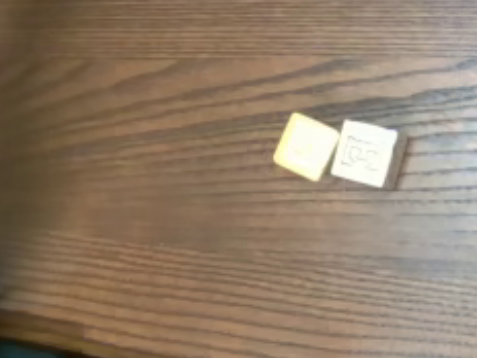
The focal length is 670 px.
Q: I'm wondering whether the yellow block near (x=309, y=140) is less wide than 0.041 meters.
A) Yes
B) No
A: A)
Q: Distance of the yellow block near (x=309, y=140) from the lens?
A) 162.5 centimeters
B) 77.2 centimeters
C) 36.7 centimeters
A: C)
